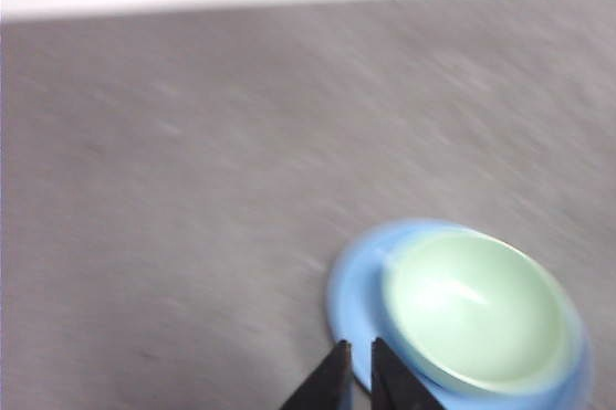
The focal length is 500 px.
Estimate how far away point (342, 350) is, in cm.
11.2
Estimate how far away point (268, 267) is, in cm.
43.7
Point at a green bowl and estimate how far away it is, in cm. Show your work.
Location: (480, 321)
Endpoints: (388, 311), (565, 311)
Span in the image = 565 - 388 = 177 px
Actual span ≈ 14.1 cm
Depth = focal length * actual span / span in the image = 500 * 14.1 / 177 = 39.8 cm
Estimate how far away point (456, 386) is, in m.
0.36
